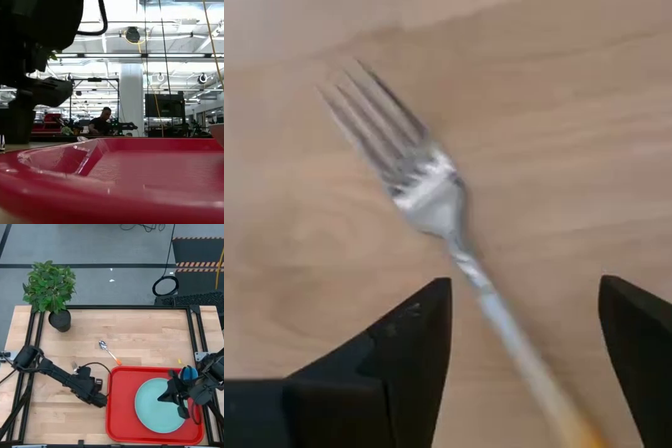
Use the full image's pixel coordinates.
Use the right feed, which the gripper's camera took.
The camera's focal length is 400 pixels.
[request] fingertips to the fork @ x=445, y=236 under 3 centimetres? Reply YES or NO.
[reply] NO
